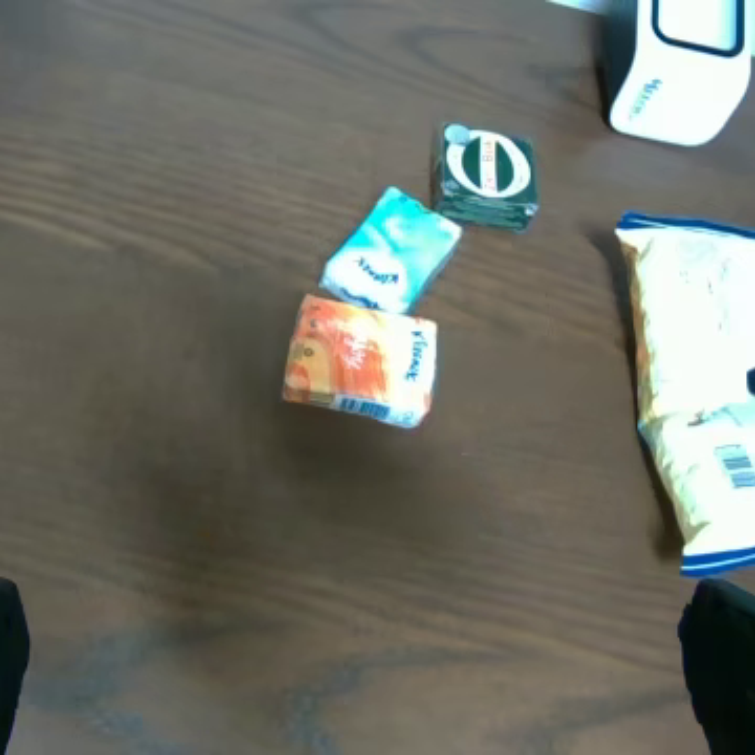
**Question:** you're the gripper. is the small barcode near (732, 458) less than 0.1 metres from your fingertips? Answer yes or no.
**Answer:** No

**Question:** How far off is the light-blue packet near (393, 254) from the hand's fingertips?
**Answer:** Roughly 30.2 centimetres

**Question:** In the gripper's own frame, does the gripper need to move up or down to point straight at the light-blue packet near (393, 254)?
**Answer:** Down

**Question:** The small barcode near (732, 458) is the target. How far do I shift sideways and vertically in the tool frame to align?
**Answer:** 20.0 centimetres right / 12.0 centimetres down

